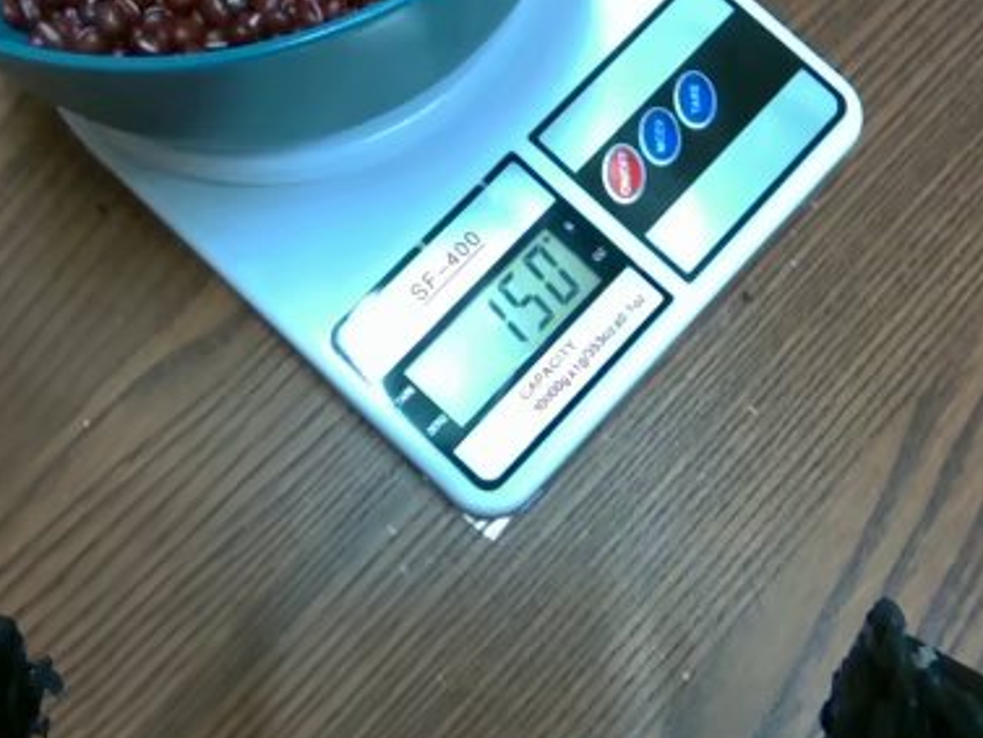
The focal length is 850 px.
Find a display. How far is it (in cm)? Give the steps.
Position in the image: (530, 295)
Opposite edges: (432, 398), (571, 253)
Size in the image = sqrt((571 - 432)**2 + (398 - 253)**2) = 201 px
Physical size ~ 5.1 cm
Depth = focal length * physical size / size in the image = 850 * 5.1 / 201 = 21.6 cm
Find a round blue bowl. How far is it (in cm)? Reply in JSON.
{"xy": [275, 92], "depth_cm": 15.3}
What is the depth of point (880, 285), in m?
0.226
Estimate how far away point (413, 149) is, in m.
0.218
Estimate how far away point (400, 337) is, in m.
0.209
